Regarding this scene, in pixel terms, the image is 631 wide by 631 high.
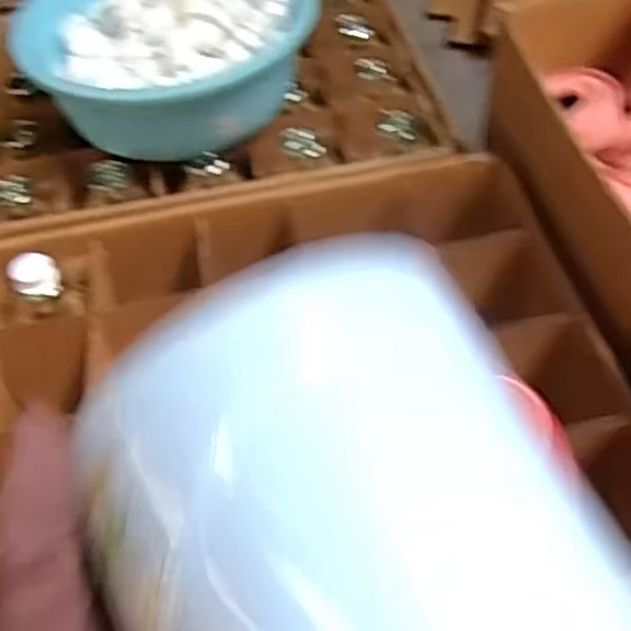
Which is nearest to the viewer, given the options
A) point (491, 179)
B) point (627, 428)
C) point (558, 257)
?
point (627, 428)

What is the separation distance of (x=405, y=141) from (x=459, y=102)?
631 mm

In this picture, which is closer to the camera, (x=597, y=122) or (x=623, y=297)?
(x=623, y=297)

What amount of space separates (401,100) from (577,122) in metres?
0.228

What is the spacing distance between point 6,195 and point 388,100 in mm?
508

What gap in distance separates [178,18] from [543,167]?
0.498m

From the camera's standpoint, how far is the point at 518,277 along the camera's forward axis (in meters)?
0.947

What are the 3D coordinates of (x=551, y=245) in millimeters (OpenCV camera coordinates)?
(244, -72, 837)

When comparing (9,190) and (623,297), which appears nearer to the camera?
(623,297)

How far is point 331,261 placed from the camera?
0.721 feet

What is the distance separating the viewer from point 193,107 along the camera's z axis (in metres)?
0.912

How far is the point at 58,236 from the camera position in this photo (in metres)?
0.923

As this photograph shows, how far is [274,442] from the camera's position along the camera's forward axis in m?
0.207

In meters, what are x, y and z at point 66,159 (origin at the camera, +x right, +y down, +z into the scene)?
(-0.322, -0.201, 1.009)

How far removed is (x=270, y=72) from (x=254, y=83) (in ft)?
0.099

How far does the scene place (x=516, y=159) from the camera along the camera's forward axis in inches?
36.33

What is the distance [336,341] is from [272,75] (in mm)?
817

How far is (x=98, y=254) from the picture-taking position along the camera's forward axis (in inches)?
35.56

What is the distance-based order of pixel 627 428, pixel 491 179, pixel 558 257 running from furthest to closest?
1. pixel 491 179
2. pixel 558 257
3. pixel 627 428

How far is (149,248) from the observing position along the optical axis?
0.903 meters

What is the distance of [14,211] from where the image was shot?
970mm

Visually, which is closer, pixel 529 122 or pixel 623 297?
pixel 623 297

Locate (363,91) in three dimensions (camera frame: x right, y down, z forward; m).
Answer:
(0.064, -0.302, 1.069)
